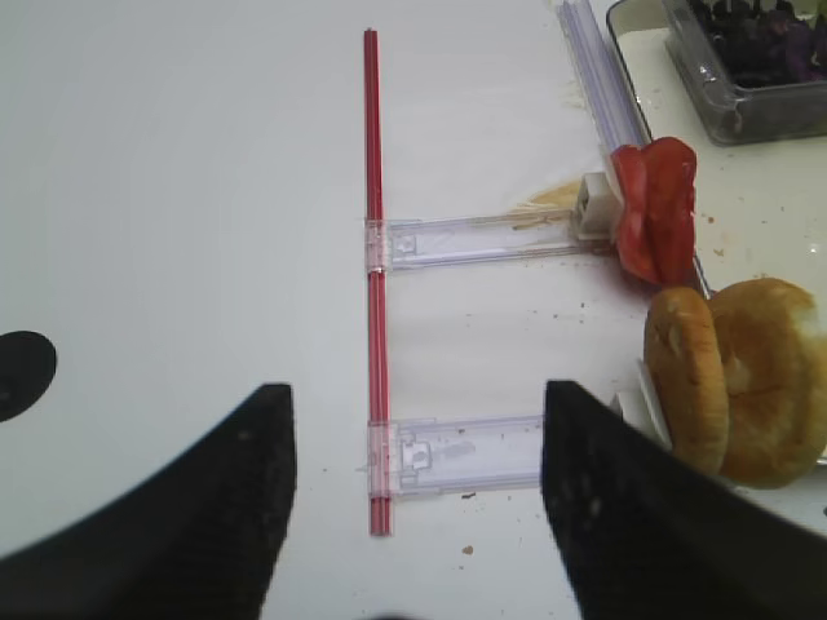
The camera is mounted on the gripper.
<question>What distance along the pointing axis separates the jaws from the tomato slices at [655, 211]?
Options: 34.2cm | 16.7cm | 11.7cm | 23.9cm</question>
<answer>23.9cm</answer>
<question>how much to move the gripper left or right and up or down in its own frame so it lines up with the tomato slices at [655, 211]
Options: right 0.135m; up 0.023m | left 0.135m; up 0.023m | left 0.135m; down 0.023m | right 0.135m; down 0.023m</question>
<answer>right 0.135m; down 0.023m</answer>
